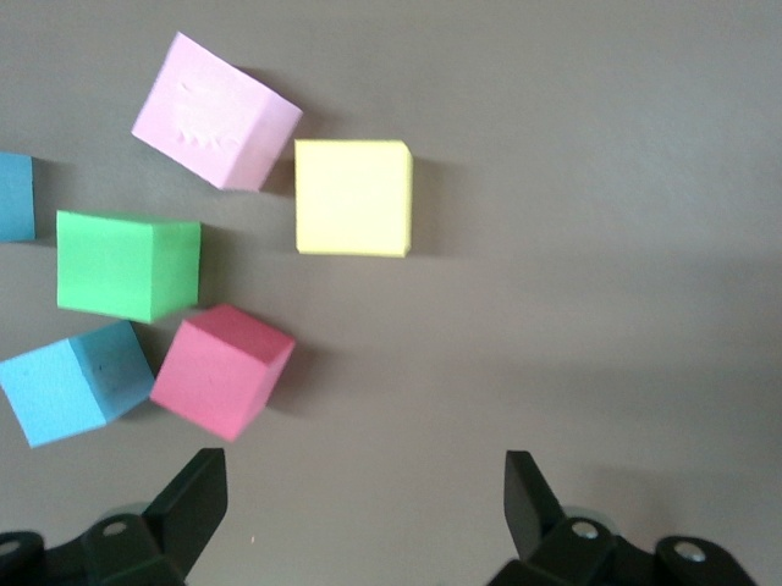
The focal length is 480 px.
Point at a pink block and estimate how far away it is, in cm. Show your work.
Position in the image: (208, 115)
Opposite edges: (184, 165), (242, 72)
Apparent span = √((242 - 184)² + (165 - 72)²) = 110 px
Real span ≈ 6.1 cm
Depth = focal length · real span / apparent span = 480 · 6.1 / 110 = 26.6 cm
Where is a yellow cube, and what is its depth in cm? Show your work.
Position in the image: (354, 183)
Opposite edges: (353, 141), (353, 254)
Apparent span = 254 - 141 = 113 px
Real span ≈ 6.2 cm
Depth = focal length · real span / apparent span = 480 · 6.2 / 113 = 26.3 cm
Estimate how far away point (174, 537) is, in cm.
11.7
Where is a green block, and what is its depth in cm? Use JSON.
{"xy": [126, 265], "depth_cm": 28.3}
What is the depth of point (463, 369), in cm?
33.8
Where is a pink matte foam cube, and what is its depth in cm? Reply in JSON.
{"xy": [226, 359], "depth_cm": 29.0}
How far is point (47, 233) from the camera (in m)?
0.347
